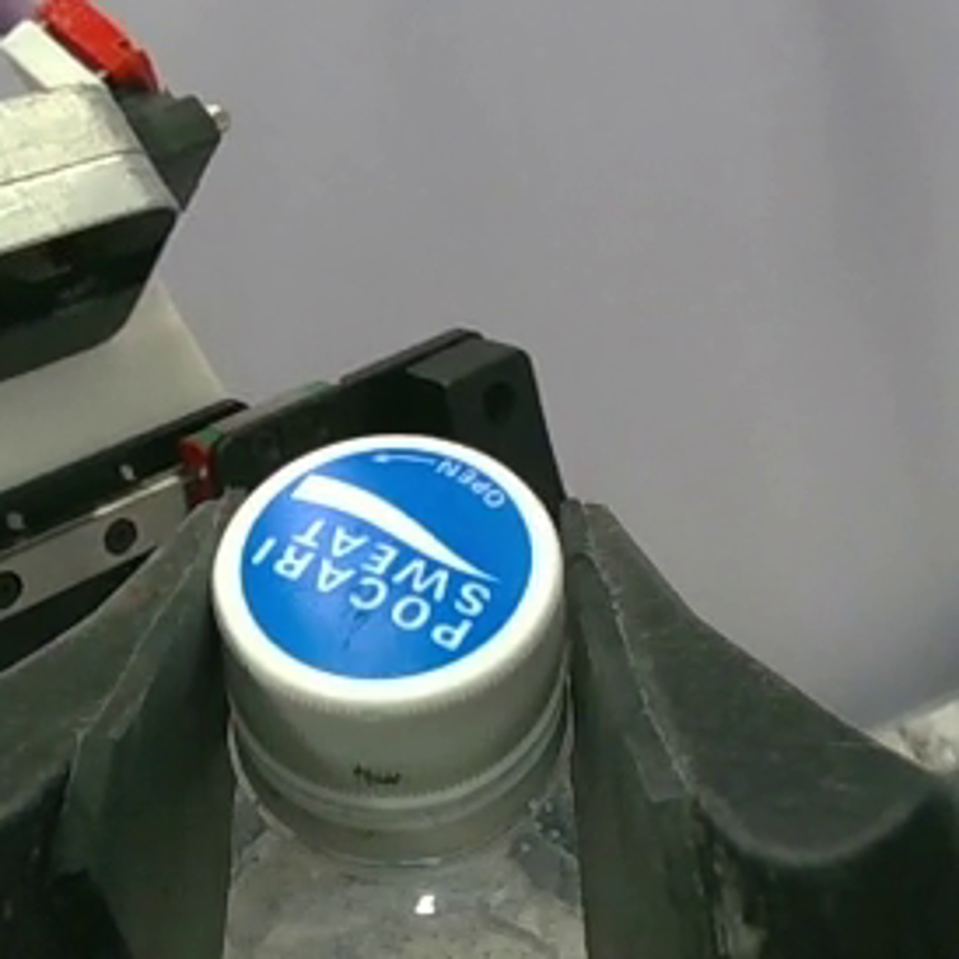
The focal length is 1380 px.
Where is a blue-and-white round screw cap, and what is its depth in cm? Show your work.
Position in the image: (386, 579)
Edges: (388, 435), (388, 852)
Size in pixels = 852 - 435 = 417 px
True size ~ 3.8 cm
Distance = focal length * true size / size in pixels = 1380 * 3.8 / 417 = 12.6 cm
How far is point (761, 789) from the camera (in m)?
0.07
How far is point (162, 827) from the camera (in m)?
0.10
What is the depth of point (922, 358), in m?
0.71
